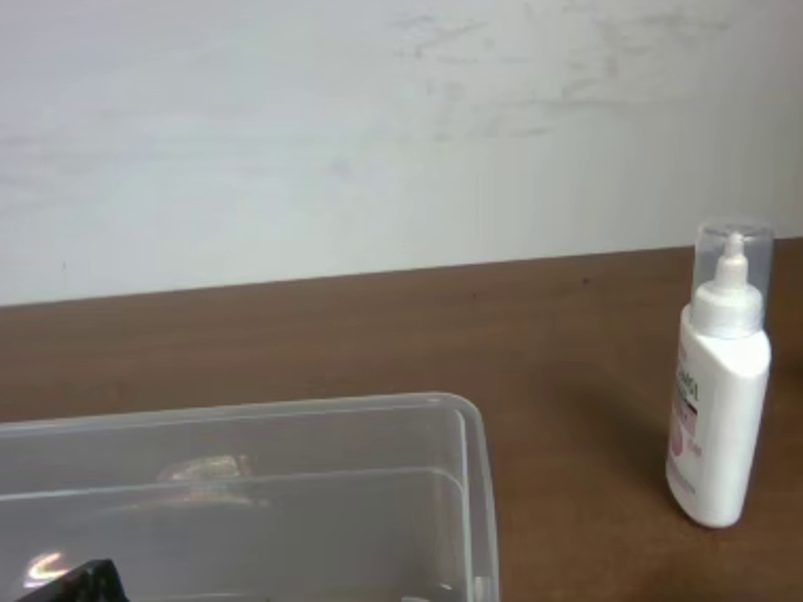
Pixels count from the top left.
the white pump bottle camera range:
281 mm
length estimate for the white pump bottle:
137 mm
